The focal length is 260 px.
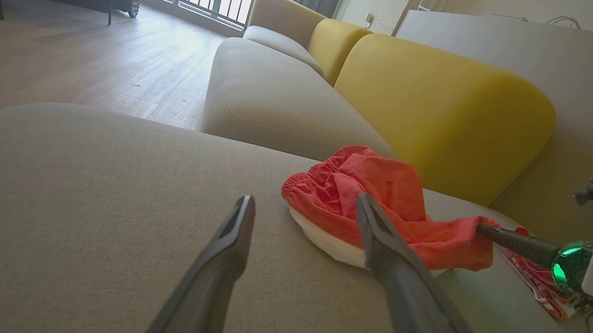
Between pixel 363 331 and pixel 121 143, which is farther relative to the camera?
pixel 121 143

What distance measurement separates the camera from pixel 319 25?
220.2 centimetres

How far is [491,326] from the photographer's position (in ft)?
0.86

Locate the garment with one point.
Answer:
[379,197]

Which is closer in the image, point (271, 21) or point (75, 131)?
point (75, 131)

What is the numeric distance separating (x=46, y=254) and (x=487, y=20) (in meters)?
1.43

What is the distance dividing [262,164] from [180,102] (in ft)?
3.39

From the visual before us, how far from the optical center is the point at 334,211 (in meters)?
0.27

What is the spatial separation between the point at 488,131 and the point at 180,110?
1.16 m

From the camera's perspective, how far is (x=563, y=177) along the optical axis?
636 millimetres

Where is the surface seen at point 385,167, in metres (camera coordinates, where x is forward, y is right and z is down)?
(0.331, 0.115, 0.002)

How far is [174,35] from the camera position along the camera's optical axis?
2.12 metres

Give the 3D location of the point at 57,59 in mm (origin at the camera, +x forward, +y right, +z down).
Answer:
(1099, -1054, -474)

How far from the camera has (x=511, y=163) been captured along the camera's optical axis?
2.281 ft

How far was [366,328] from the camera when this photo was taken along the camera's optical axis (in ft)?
0.70

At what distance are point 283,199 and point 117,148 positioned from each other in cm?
19.6

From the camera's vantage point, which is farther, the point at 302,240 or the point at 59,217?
the point at 302,240

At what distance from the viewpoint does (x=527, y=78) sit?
0.79m
